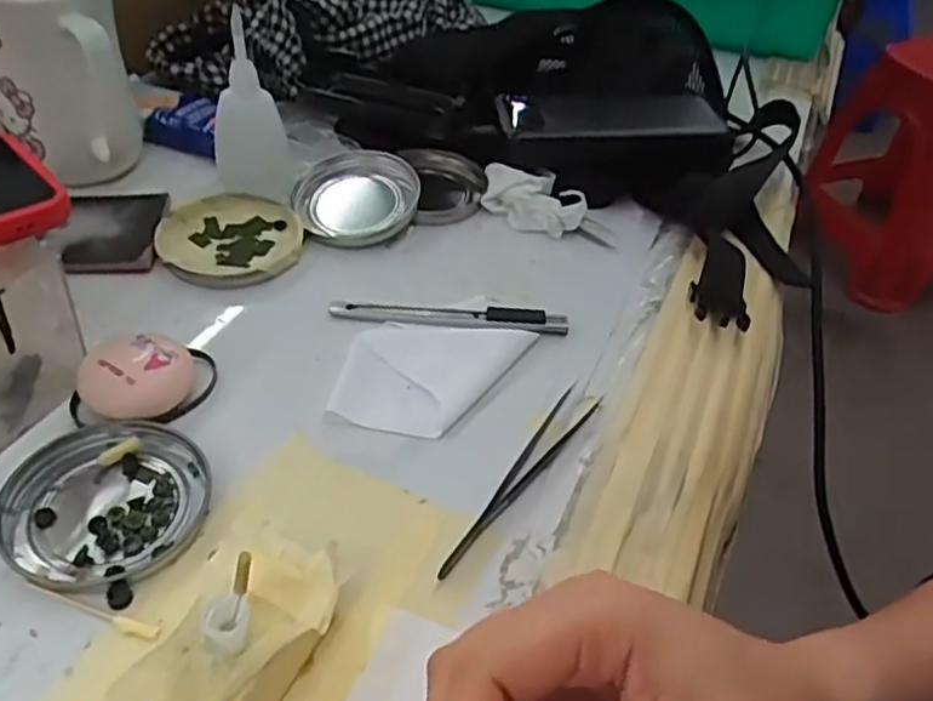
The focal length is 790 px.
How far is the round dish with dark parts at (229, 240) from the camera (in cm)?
45.4
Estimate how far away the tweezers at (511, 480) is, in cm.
34.8
